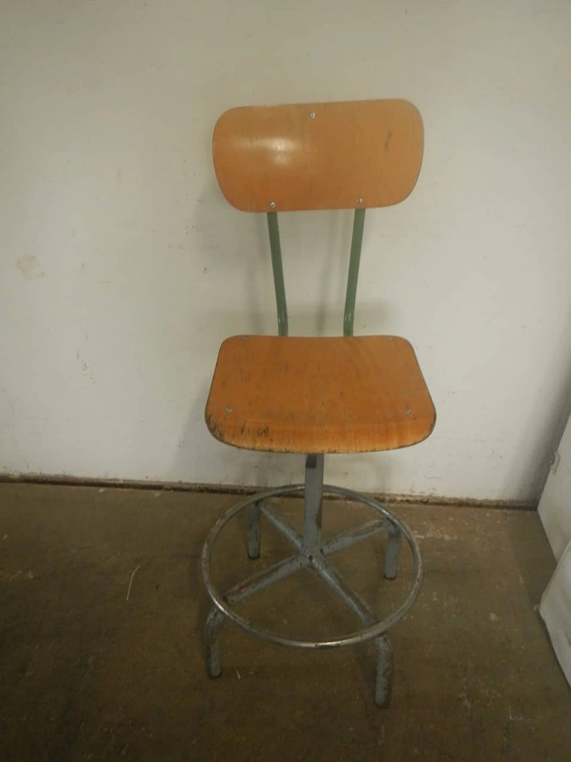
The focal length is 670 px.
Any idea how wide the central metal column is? 3 cm
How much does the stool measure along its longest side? 96 cm
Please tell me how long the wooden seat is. 37 cm
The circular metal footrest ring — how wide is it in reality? 43 cm
